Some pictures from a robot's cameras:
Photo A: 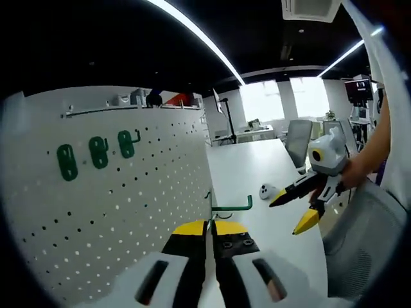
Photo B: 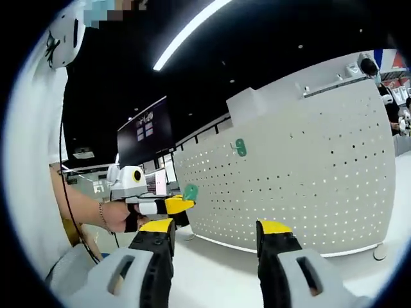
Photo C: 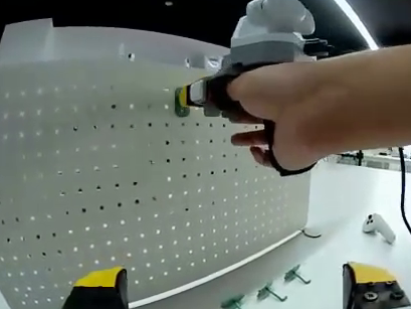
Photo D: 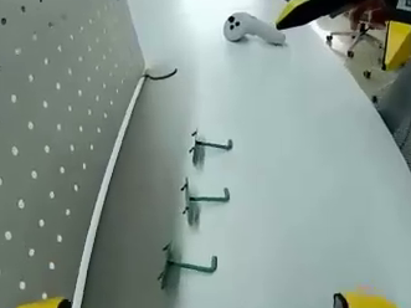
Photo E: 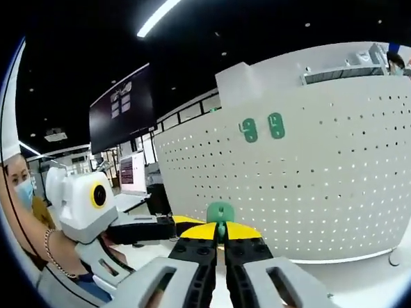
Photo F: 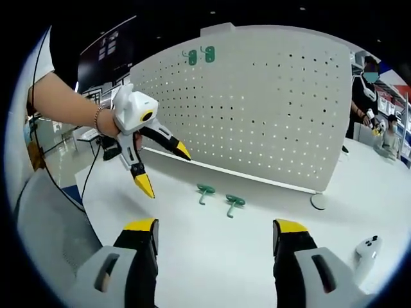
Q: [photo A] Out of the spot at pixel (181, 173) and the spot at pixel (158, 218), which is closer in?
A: The spot at pixel (158, 218) is in front.
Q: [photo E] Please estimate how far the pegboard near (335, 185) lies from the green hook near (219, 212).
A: Around 8.1 inches.
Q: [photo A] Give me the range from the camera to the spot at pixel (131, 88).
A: Somewhere near 102.2 inches.
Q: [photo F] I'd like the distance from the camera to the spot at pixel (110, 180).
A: It's 13.7 inches away.
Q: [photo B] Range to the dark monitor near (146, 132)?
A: Close to 31.1 inches.
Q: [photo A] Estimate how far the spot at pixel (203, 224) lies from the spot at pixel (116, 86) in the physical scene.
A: That's roughly 131.6 inches.
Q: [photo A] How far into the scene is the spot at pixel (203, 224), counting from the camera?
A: That's 3.8 inches.
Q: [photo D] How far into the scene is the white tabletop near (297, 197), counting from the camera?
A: Close to 9.5 inches.
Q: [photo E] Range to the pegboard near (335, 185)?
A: It's roughly 6.7 inches from the lens.
